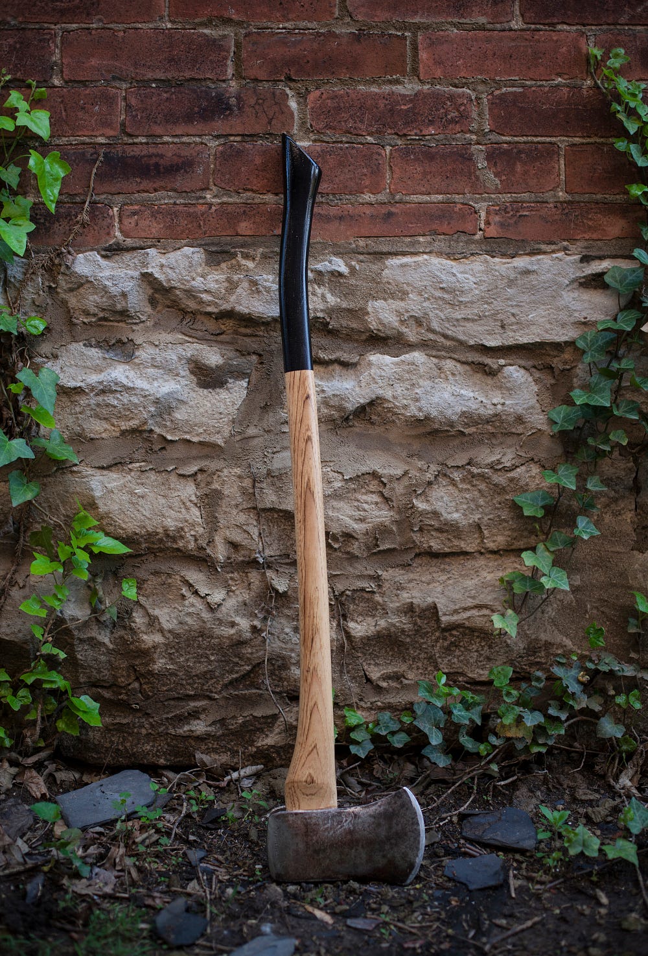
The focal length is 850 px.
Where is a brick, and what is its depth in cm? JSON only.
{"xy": [503, 54], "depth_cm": 107.0}
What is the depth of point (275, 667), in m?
1.102
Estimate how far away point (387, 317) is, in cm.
107.9
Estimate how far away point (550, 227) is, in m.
1.085
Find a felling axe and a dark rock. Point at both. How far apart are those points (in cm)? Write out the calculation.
Felling axe: pixel (313, 755), depth: about 95.1 cm
Dark rock: pixel (107, 800), depth: about 102.8 cm
Gap across the image: about 26.1 cm
Depth gap = 102.8 - 95.1 = 7.7 cm
Distance = sqrt(gap across the image^2 + depth gap^2) = sqrt(26.1^2 + 7.7^2) = 27.2 cm
